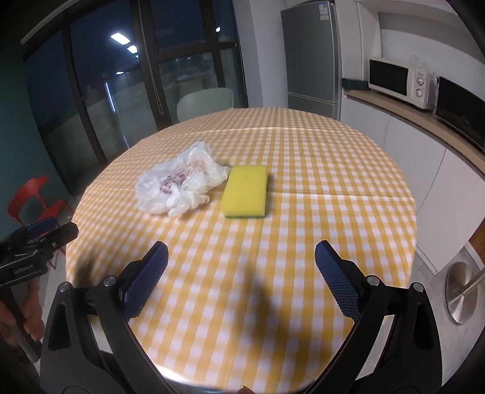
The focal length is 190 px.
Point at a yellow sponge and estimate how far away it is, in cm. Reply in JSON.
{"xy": [246, 191], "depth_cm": 24.9}
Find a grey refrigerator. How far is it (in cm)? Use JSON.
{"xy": [312, 55], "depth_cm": 95.4}
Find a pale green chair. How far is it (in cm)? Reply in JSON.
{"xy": [206, 100], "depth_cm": 116.6}
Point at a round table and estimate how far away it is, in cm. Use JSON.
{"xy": [333, 170], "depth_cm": 30.5}
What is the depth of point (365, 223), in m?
0.207
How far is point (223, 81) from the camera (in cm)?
173.9
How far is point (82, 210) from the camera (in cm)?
31.4
